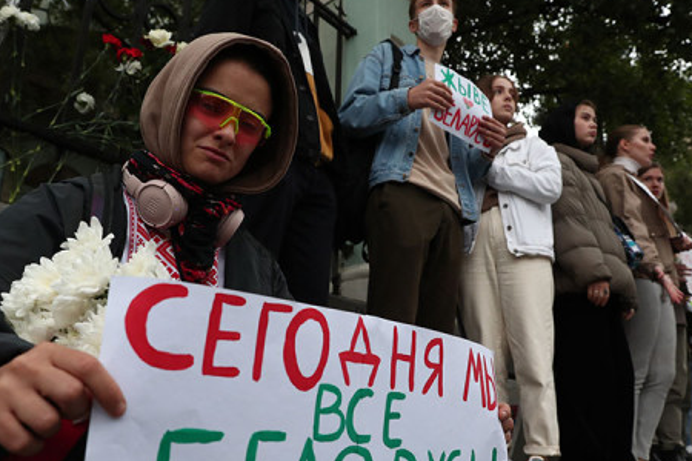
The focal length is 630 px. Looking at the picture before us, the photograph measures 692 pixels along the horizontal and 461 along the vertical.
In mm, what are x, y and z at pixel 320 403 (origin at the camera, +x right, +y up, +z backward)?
(-46, -311, -1136)

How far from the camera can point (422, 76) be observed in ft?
10.9

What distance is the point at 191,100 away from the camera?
4.96 ft

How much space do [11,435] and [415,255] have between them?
7.09 feet

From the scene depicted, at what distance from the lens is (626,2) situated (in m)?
7.91

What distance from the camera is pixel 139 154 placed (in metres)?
1.45

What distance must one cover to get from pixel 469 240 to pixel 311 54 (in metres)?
1.25

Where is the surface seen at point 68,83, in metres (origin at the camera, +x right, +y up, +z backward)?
(-1.34, 0.71, -3.05)

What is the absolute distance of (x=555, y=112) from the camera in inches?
171

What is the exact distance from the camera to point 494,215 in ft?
11.4

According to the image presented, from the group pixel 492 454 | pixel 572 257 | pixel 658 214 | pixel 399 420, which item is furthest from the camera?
pixel 658 214

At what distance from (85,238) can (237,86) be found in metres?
0.64

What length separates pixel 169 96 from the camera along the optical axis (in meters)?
1.49

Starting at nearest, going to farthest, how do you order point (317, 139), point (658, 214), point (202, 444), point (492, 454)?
1. point (202, 444)
2. point (492, 454)
3. point (317, 139)
4. point (658, 214)

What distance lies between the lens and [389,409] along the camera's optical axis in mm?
1302

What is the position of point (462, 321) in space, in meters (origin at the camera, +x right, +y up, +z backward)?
(0.64, -0.51, -3.52)

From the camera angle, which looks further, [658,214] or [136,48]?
[658,214]

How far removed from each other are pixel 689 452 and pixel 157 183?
7243 millimetres

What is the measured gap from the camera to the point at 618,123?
30.9 feet

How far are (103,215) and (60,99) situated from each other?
2.28 metres

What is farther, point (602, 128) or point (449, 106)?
point (602, 128)

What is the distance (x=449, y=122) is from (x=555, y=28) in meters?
7.40

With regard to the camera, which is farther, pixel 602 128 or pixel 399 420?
pixel 602 128
